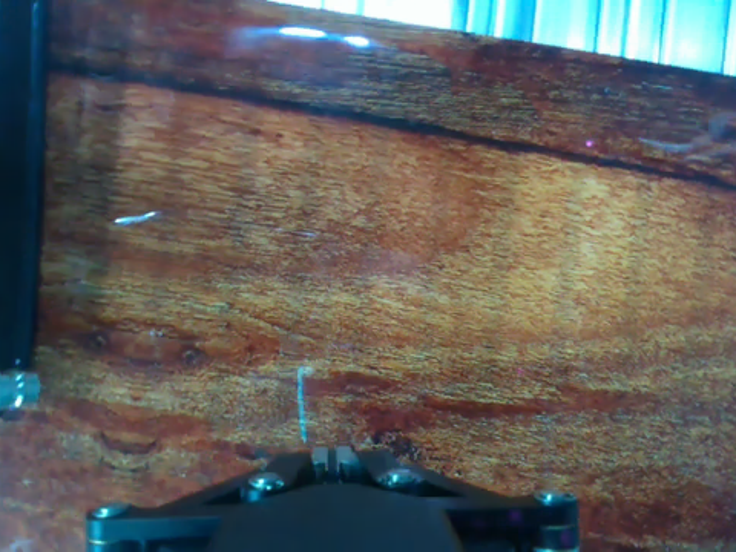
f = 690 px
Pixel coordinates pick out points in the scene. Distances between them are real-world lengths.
| the spot at [345, 287] to the spot at [451, 163] straight line | 3.9 in |
| the spot at [230, 396] to the spot at [614, 267] straight line | 9.6 in |
| the spot at [169, 287] to the spot at [39, 454] straight line | 5.0 in |
| depth to the spot at [345, 287] | 16.4 in |
| the spot at [614, 267] camera distance | 16.6 in |
| depth of the spot at [457, 393] | 16.5 in |
| sensor-to-spot at [451, 163] distance | 16.4 in |
| camera range to the spot at [39, 454] | 16.2 in |
